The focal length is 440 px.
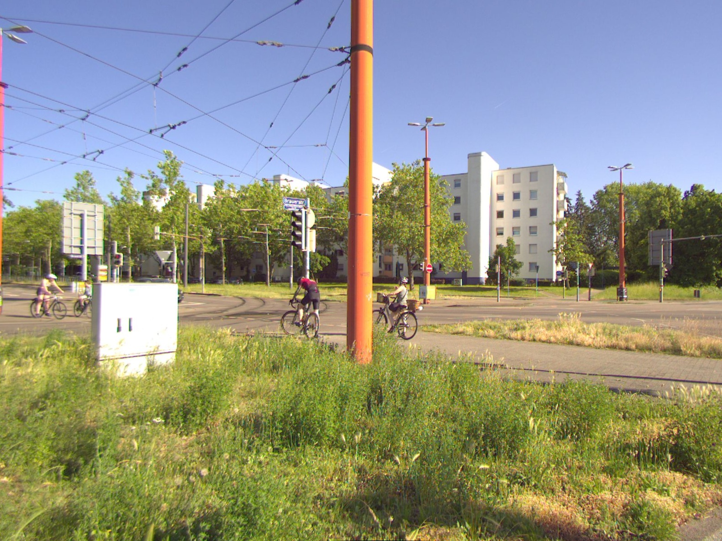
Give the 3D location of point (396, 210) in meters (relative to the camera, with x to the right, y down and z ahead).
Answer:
(4.30, -6.82, 52.26)

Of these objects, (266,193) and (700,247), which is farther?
(700,247)

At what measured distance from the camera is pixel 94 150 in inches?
590

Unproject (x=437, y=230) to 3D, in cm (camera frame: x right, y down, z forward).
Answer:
(978, -495, 5610)

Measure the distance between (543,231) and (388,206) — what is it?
92.1 ft

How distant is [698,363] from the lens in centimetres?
771

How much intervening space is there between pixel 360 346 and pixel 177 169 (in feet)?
148

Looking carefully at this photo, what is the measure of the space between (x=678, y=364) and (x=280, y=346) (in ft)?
23.3

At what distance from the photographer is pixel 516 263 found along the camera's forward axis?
58.6 m

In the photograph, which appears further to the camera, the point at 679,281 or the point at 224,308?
the point at 679,281

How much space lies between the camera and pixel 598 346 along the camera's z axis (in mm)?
9634

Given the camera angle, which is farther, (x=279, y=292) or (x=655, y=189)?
(x=655, y=189)

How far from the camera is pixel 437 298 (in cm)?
3353

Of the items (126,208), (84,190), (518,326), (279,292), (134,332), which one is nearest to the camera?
(134,332)

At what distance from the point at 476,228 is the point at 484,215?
3.08m

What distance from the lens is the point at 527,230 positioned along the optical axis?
6973cm

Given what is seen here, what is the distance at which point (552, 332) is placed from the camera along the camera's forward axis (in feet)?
36.9

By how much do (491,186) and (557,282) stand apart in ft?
66.9

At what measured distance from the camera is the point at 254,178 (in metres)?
64.7

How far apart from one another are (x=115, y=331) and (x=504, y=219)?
2786 inches

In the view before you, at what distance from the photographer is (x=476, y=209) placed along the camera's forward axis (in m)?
69.8

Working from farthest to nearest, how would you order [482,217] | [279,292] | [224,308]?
[482,217] > [279,292] > [224,308]

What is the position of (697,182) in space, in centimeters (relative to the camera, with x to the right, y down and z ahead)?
(5811, -1455, 7374)
